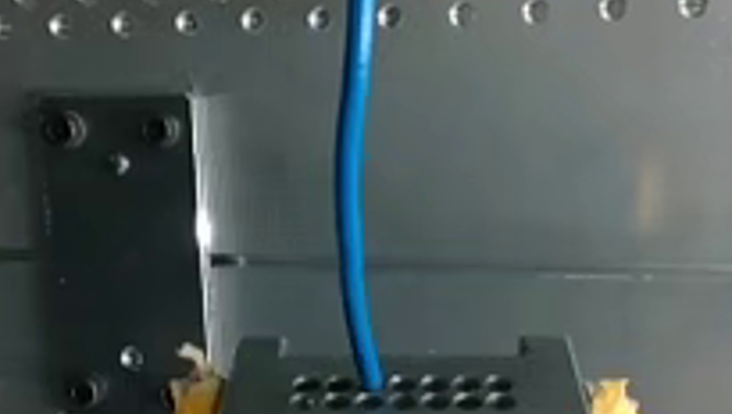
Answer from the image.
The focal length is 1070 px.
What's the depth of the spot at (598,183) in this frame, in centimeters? 29.2 cm
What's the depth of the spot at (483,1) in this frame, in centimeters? 29.3 cm
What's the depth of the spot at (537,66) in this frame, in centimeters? 29.2 cm
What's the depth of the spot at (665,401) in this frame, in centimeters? 29.6 cm
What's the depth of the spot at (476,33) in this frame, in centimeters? 29.5 cm
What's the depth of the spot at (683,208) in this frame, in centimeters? 28.8 cm
